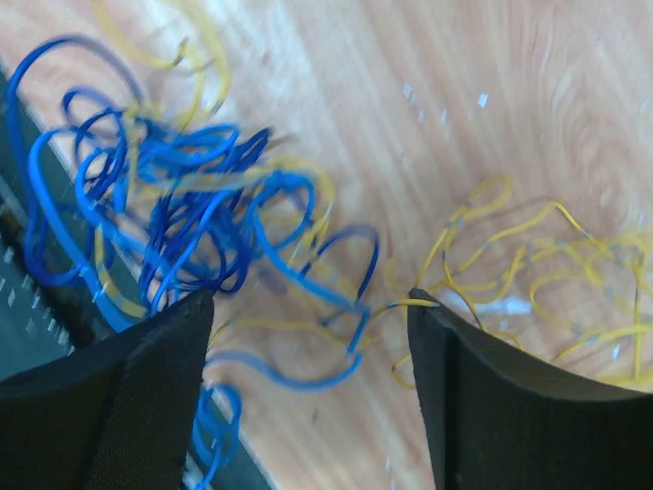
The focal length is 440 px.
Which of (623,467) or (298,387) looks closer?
(623,467)

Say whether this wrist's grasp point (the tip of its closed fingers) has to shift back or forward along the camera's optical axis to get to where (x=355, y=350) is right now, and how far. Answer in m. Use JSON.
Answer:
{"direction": "forward", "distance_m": 0.019}

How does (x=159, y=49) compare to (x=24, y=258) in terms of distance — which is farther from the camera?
(x=24, y=258)

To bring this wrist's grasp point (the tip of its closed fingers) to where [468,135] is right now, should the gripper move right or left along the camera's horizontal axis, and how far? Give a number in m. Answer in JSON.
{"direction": "right", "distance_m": 0.054}

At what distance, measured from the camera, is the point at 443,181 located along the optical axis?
0.154 m

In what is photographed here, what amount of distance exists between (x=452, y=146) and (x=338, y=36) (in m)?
0.054

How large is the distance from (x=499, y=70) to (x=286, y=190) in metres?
0.083

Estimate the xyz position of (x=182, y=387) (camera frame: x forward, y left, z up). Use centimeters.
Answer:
(11.6, 3.8, -3.8)

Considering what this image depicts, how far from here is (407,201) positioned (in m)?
0.156

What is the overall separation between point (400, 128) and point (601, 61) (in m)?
0.071

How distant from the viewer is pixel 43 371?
3.16 inches

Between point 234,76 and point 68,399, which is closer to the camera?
point 68,399

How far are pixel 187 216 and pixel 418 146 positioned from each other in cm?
8.6

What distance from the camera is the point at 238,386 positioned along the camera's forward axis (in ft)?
0.564

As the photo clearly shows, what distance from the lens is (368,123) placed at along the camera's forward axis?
0.151 metres

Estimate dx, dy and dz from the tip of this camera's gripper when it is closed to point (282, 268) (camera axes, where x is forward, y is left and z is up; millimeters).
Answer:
(13, 11, 10)

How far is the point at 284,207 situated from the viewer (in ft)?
0.515

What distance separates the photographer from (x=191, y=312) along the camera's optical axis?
0.123 metres

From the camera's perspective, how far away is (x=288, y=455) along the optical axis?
0.178 m

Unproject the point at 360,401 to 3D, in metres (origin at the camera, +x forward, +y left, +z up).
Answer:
(0.173, -0.014, -0.062)

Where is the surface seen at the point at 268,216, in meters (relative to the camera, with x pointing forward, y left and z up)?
(0.158, 0.021, 0.010)

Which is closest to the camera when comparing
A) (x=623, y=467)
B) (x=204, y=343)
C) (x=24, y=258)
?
(x=623, y=467)

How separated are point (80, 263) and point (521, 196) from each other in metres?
0.166

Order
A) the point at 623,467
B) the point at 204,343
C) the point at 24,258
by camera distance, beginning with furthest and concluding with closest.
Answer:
the point at 24,258, the point at 204,343, the point at 623,467

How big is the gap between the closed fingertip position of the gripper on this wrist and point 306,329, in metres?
0.022

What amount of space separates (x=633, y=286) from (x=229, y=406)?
16.1 cm

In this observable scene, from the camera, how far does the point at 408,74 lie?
5.79 inches
